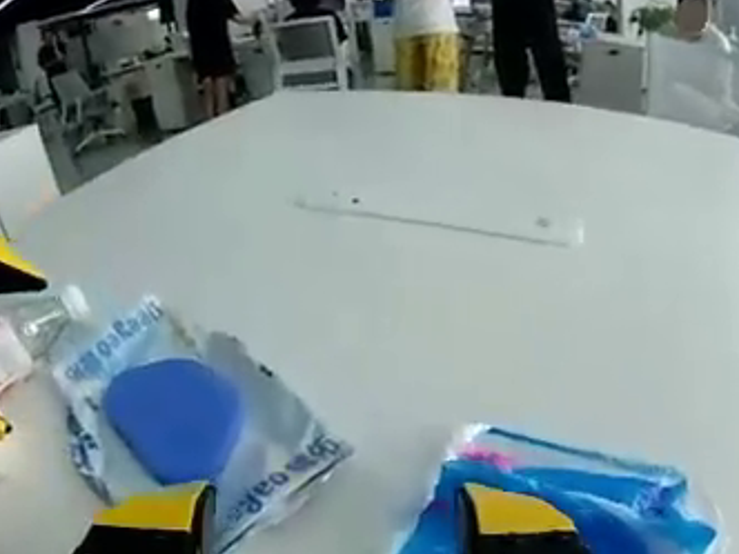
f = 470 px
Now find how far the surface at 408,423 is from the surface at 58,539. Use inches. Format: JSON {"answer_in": 8.3}
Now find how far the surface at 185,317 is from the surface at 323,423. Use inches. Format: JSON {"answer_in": 6.4}
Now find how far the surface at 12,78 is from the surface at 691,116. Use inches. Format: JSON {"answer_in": 249.3}
